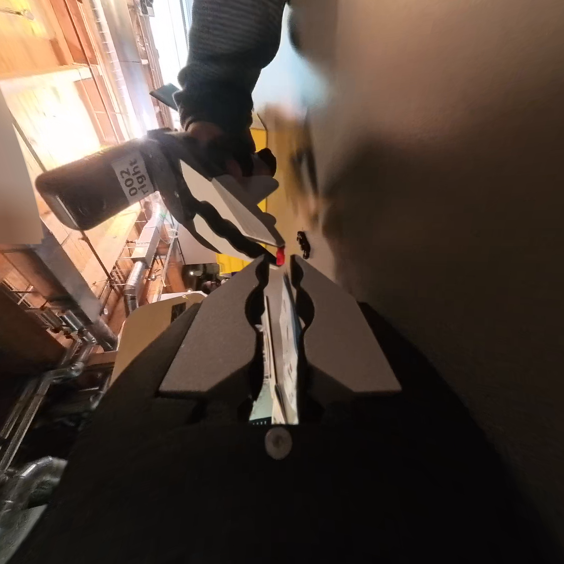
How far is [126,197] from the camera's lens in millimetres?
211

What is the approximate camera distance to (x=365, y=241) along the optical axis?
0.105 meters

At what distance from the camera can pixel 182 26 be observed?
3959 mm

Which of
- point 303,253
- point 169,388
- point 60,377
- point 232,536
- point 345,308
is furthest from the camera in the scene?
point 60,377

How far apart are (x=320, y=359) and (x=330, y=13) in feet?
0.564

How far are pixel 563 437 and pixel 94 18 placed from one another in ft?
20.452

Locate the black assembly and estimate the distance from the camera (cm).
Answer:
(304,244), 19.0 cm

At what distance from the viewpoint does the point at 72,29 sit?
3.727m

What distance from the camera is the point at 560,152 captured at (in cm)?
4.0

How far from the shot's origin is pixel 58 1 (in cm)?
351.3

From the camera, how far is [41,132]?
3.298 m

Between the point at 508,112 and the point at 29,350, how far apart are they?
11.956 ft

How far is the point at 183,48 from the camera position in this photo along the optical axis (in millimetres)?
4195

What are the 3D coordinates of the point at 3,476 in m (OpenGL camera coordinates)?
(-2.286, -1.596, -1.943)

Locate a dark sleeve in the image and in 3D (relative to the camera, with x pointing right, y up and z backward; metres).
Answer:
(225, 61), at (-0.047, 0.183, -0.196)

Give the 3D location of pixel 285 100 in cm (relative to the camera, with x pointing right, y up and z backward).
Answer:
(0.4, 18.0, -23.5)

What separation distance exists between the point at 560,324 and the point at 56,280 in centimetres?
336.6

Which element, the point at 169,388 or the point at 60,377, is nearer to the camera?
the point at 169,388

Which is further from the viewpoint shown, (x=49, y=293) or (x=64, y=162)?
(x=64, y=162)
